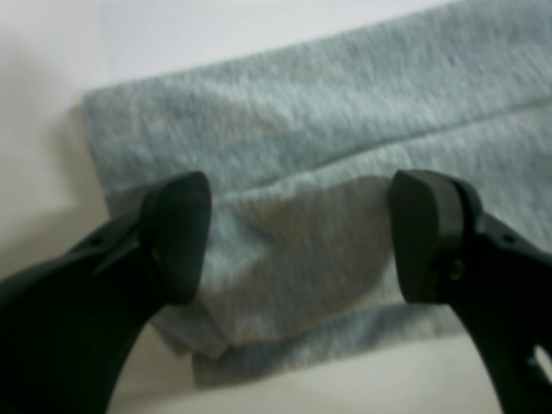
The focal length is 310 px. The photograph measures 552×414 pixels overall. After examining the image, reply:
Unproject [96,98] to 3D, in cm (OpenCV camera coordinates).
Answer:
(-8.3, -5.1, 15.6)

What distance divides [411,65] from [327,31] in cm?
4.1

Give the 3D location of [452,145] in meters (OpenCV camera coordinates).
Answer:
(0.067, -0.023, 0.113)

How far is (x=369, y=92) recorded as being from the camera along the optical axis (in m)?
0.133

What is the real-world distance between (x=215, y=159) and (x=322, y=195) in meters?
0.044

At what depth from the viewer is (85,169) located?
6.48 inches

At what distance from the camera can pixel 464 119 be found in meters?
0.116

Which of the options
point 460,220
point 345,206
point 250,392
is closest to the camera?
point 460,220

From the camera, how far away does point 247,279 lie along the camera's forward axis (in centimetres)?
12.2

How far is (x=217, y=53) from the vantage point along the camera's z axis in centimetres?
14.8

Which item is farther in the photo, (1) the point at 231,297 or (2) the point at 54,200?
(2) the point at 54,200

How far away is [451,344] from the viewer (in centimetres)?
14.3

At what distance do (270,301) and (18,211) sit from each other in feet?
0.477

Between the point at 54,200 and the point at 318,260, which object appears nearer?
the point at 318,260

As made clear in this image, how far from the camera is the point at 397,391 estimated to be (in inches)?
5.92

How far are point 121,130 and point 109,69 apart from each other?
3.2cm

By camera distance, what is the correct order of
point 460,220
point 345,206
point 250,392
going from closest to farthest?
point 460,220, point 345,206, point 250,392

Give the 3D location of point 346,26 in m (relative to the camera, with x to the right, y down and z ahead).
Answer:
(0.032, -0.081, 0.138)

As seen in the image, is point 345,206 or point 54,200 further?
point 54,200

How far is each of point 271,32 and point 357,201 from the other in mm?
89

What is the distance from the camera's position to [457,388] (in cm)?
14.4

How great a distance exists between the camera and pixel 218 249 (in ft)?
0.403

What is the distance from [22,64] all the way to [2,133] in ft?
0.119
